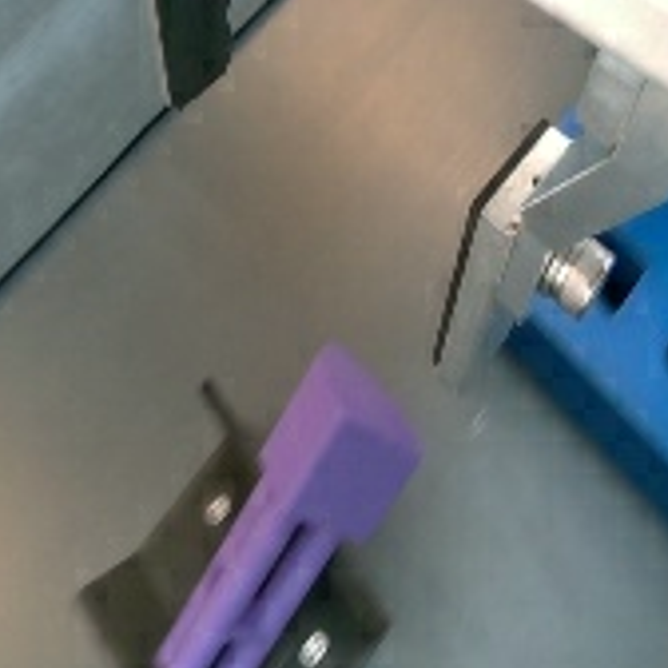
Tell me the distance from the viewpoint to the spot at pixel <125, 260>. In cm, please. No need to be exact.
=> 40 cm.
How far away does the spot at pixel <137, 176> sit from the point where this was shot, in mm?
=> That's 419 mm.
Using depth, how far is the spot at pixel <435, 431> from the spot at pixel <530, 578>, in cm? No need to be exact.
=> Approximately 8 cm.
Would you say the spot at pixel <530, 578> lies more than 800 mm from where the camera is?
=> No.
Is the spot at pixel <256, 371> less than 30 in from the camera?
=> Yes.
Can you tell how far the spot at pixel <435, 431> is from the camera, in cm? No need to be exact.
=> That's 36 cm.
